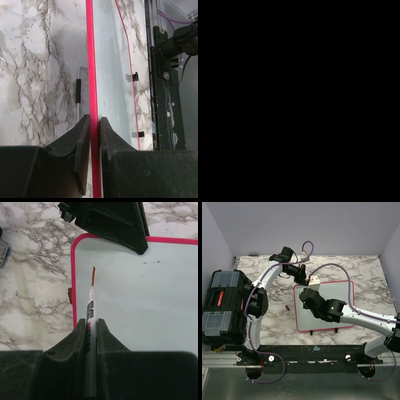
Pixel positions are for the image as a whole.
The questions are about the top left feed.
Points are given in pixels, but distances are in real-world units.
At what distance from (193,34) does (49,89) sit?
40.0cm

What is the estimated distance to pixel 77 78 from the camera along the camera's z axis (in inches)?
14.01

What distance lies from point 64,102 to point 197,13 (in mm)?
780

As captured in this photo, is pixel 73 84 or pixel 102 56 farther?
pixel 73 84

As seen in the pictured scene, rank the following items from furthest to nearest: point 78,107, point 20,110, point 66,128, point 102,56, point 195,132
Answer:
point 195,132 > point 78,107 > point 66,128 > point 20,110 > point 102,56

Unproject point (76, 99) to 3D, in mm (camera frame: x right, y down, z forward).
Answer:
(-47, 2, 339)

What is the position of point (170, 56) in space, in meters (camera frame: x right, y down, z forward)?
(0.238, -0.142, 0.533)

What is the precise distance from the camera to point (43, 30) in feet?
1.117

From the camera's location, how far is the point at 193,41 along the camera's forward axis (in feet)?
1.450

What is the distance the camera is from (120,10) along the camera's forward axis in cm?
49.9

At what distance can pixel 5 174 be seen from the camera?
0.031 meters

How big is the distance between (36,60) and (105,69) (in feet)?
0.624

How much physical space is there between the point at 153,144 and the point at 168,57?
295mm

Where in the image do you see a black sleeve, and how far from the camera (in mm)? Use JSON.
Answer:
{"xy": [78, 88], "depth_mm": 347}

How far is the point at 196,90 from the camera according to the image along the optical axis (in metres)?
0.637

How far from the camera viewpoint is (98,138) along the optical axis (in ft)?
0.422

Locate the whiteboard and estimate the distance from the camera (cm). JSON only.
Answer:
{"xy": [110, 61], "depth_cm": 21.4}

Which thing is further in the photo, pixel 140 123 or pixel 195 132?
pixel 195 132

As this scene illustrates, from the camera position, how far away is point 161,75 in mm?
518
